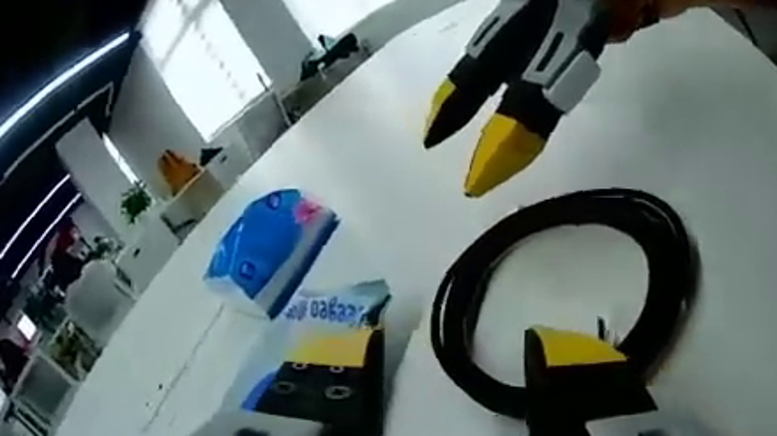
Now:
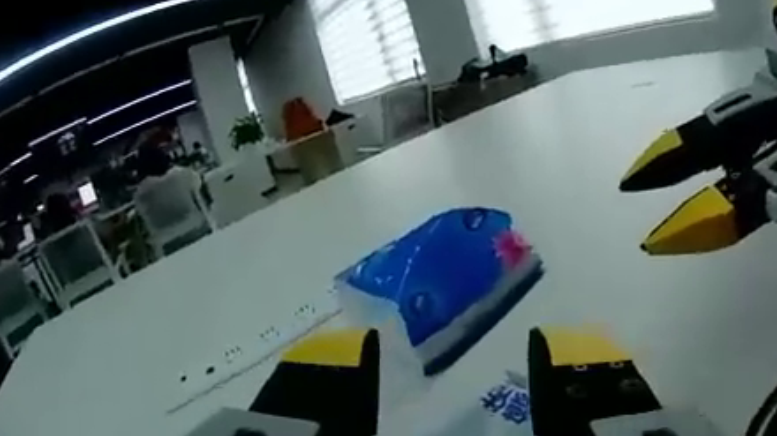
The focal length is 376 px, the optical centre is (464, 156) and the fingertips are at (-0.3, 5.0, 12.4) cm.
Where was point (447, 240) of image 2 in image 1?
[257, 221]
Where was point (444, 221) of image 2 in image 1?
[252, 208]
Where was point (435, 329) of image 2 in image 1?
[263, 283]
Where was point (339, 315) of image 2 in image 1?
[224, 307]
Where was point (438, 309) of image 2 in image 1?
[260, 270]
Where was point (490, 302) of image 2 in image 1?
[299, 254]
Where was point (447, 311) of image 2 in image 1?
[268, 269]
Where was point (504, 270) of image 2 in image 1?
[304, 229]
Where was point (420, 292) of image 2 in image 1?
[244, 262]
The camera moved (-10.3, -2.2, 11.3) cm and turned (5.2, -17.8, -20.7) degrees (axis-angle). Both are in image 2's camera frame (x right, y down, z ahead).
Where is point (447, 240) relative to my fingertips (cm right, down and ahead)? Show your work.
Match in image 1: (257, 221)
Lens distortion: too large to triangulate
Estimated depth ≈ 26.6 cm
Right of the camera ≈ -1.2 cm
Down from the camera ≈ 6.1 cm
From the fingertips = (right, down, depth) − fingertips = (-1.2, 6.1, 26.6) − (-0.3, 5.0, 12.4) = (-0.9, 1.1, 14.2) cm
Between the fingers? no
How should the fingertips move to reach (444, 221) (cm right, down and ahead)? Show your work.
Match in image 1: (252, 208)
Lens distortion: too large to triangulate
Estimated depth ≈ 27.9 cm
Right of the camera = (x − centre x) × depth ÷ focal length = (444 − 464) × 27.9 ÷ 376 = -1.5 cm
Down from the camera = (y − centre y) × depth ÷ focal length = (221 − 156) × 27.9 ÷ 376 = 4.8 cm
From the fingertips = (right, down, depth) − fingertips = (-1.5, 4.8, 27.9) − (-0.3, 5.0, 12.4) = (-1.2, -0.2, 15.5) cm
Between the fingers? no
